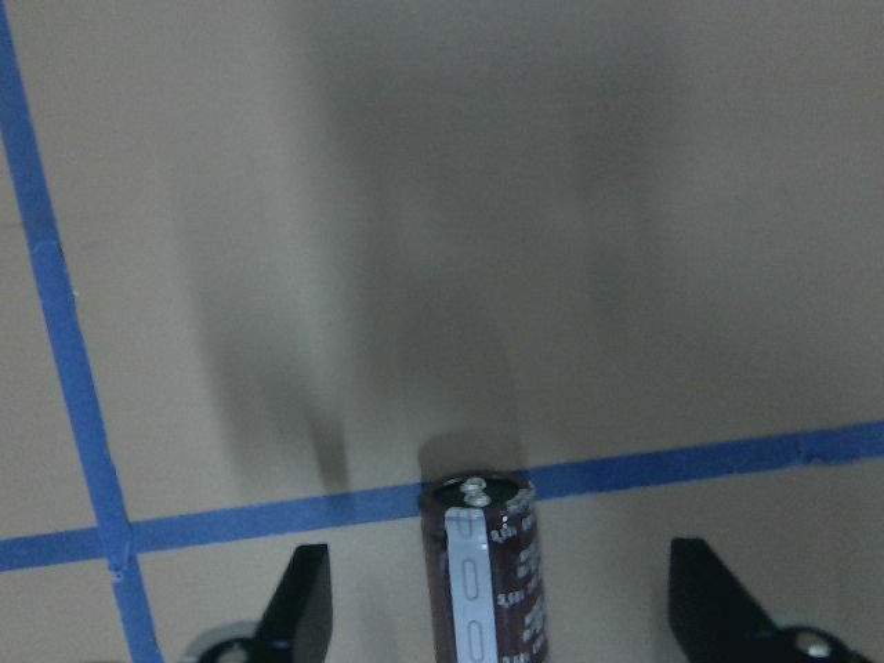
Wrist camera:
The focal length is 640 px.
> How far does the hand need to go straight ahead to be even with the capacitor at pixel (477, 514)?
0.9 centimetres
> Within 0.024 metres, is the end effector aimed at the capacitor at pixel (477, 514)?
yes
